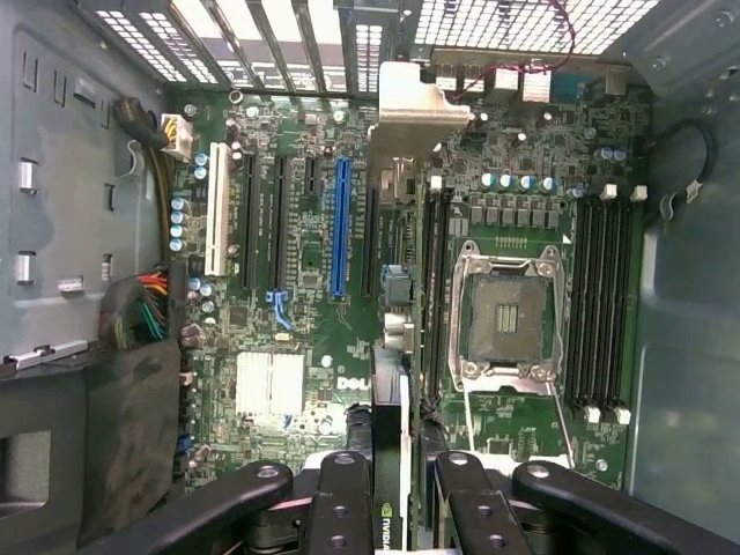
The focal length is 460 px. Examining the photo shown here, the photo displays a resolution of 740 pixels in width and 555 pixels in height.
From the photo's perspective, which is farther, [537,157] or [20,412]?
[537,157]

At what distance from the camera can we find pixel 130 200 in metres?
0.269

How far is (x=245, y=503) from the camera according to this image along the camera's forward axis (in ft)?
0.289

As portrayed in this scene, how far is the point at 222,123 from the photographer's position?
1.000ft

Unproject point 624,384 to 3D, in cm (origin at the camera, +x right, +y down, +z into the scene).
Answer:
(17.6, 7.0, 31.1)

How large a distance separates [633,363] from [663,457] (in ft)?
0.202

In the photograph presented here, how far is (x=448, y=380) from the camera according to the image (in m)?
0.310

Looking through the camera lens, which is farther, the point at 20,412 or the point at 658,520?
the point at 20,412

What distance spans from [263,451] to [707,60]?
0.341 m

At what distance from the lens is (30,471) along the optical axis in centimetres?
18.2

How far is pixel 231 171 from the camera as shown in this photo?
305 mm

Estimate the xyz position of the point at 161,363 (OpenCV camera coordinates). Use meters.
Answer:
(-0.121, 0.047, 0.263)

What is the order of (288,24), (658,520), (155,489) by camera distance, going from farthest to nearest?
(155,489) → (288,24) → (658,520)

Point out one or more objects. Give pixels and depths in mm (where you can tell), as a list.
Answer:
- motherboard [290, 325]: 309 mm
- gpu [392, 429]

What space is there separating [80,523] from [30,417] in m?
0.056

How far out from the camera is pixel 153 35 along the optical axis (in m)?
0.230

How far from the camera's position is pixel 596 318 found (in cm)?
30.9

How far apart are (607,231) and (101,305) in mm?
315
